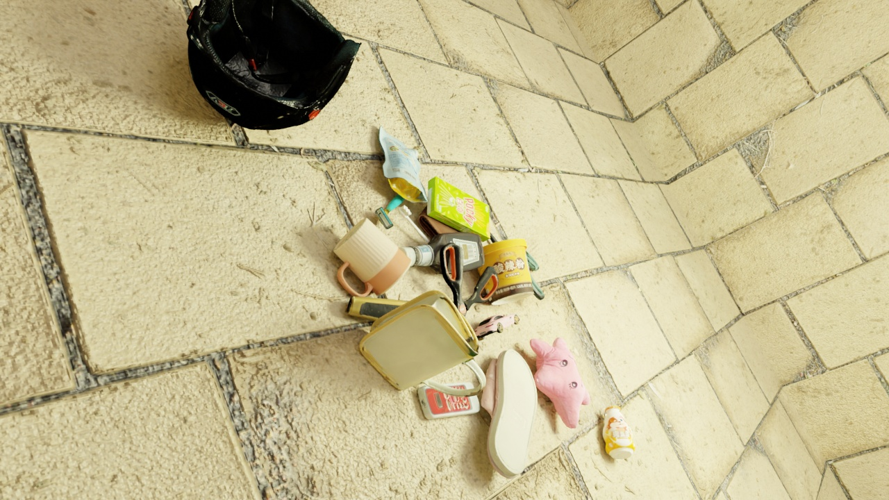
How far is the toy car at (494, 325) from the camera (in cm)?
125.8
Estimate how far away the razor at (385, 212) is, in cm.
121.6
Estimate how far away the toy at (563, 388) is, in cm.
130.5
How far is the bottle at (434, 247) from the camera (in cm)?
121.8
